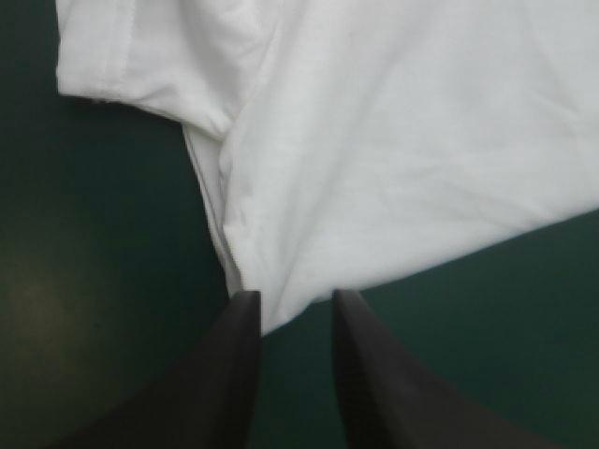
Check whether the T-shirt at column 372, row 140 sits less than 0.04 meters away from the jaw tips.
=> No.
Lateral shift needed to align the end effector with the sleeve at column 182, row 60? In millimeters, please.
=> Left 41 millimeters.
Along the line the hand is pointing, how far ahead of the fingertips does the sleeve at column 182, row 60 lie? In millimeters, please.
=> 72 millimeters.
